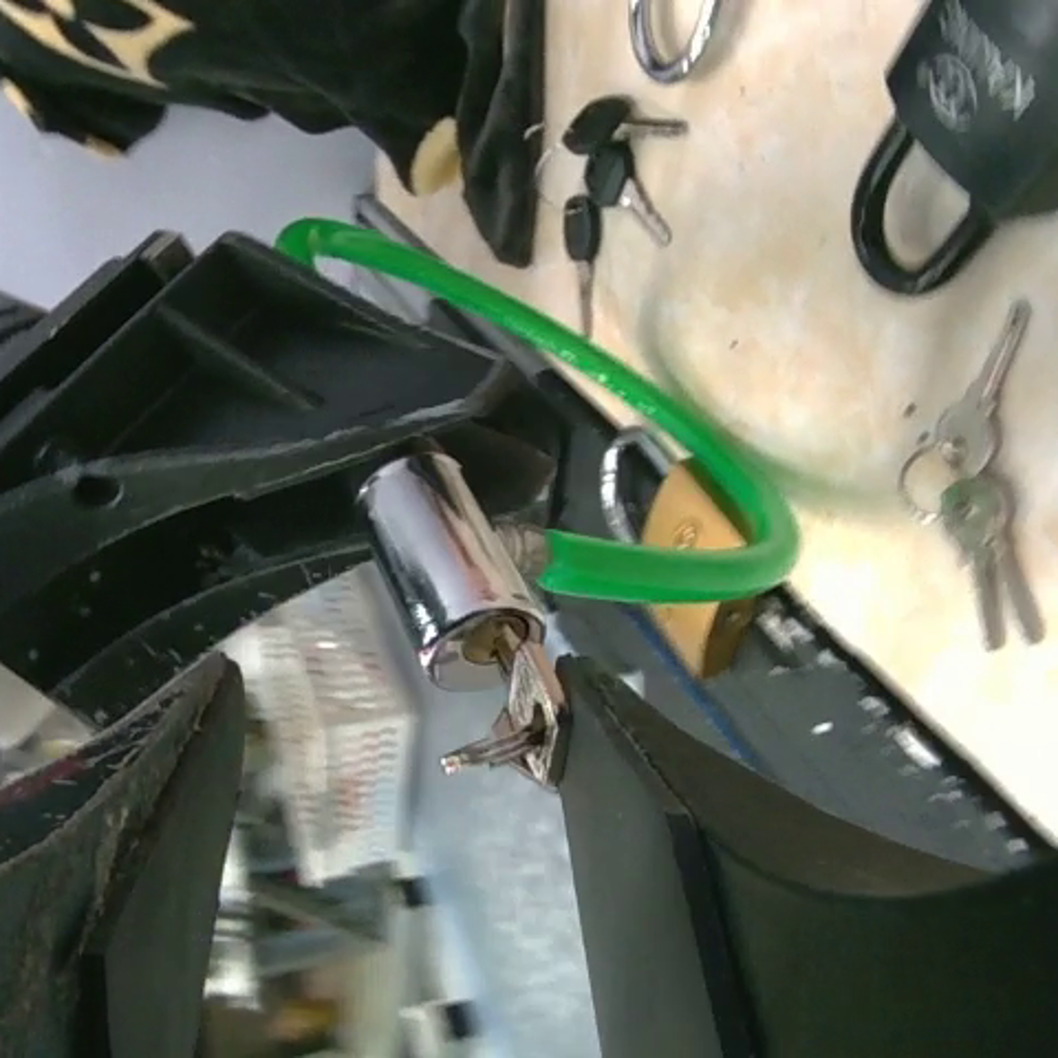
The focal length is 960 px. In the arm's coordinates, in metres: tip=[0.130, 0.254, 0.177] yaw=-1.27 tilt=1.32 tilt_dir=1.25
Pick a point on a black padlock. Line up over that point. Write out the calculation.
Black padlock: pixel (1023, 78)
Going straight down, the gripper lands at: (442, 662)
Gap right in the image: about -0.025 m (as if seen from straight overhead; perspective puts the point's pixel right of the landing spot)
Gap up in the image: about 0.098 m
Image right, in the arm's axes = (cos(yaw), sin(yaw)) = (cos(-1.27), sin(-1.27)) = (0.296, -0.955)
Image up, in the arm's axes = (-sin(yaw), cos(yaw)) = (0.955, 0.296)
Move = gap right * image right + gap up * image up = -0.025 * (0.296, -0.955) + 0.098 * (0.955, 0.296) = (0.086, 0.053) m
New position = tip + move = (0.130, 0.254) + (0.086, 0.053) = (0.216, 0.307) m
Length of the move = sqrt(0.086^2 + 0.053^2) = 0.101 m
Already lined up (within 0.02 m)? 0.101 >= 0.02, so no
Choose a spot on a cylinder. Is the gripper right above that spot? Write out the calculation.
Cylinder: pixel (452, 578)
Going straight down, the gripper lands at: (442, 662)
Gap right in the image: about 0.000 m
Gap up in the image: about 0.014 m
Image right, in the arm's axes = (cos(yaw), sin(yaw)) = (cos(-1.27), sin(-1.27)) = (0.296, -0.955)
Image up, in the arm's axes = (-sin(yaw), cos(yaw)) = (0.955, 0.296)
Move = gap right * image right + gap up * image up = 0.000 * (0.296, -0.955) + 0.014 * (0.955, 0.296) = (0.013, 0.004) m
New position = tip + move = (0.130, 0.254) + (0.013, 0.004) = (0.143, 0.258) m
Length of the move = sqrt(0.013^2 + 0.004^2) = 0.014 m
Lined up (within 0.02 m)? 0.014 < 0.02, so yes
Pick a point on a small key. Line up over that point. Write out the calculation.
Small key: pixel (613, 188)
Going straight down, the gripper lands at: (442, 662)
Gap right in the image: about -0.229 m (as if seen from straight overhead; perspective puts the point's pixel right of the landing spot)
Gap up in the image: about 0.093 m
Image right, in the arm's axes = (cos(yaw), sin(yaw)) = (cos(-1.27), sin(-1.27)) = (0.296, -0.955)
Image up, in the arm's axes = (-sin(yaw), cos(yaw)) = (0.955, 0.296)
Move = gap right * image right + gap up * image up = -0.229 * (0.296, -0.955) + 0.093 * (0.955, 0.296) = (0.021, 0.246) m
New position = tip + move = (0.130, 0.254) + (0.021, 0.246) = (0.151, 0.500) m
Length of the move = sqrt(0.021^2 + 0.246^2) = 0.247 m
Already lined up (within 0.02 m)? 0.247 >= 0.02, so no
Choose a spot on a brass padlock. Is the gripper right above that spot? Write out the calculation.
Brass padlock: pixel (686, 523)
Going straight down, the gripper lands at: (442, 662)
Gap right in the image: about -0.153 m (as if seen from straight overhead; perspective puts the point's pixel right of the landing spot)
Gap up in the image: about -0.026 m (as if seen from straight overhead; perspective puts the point's pixel above the landing spot)
Image right, in the arm's axes = (cos(yaw), sin(yaw)) = (cos(-1.27), sin(-1.27)) = (0.296, -0.955)
Image up, in the arm's axes = (-sin(yaw), cos(yaw)) = (0.955, 0.296)
Move = gap right * image right + gap up * image up = -0.153 * (0.296, -0.955) + (-0.026) * (0.955, 0.296) = (-0.070, 0.138) m
New position = tip + move = (0.130, 0.254) + (-0.070, 0.138) = (0.060, 0.392) m
Length of the move = sqrt((-0.070)^2 + 0.138^2) = 0.155 m
Lined up (within 0.02 m)? 0.155 >= 0.02, so no
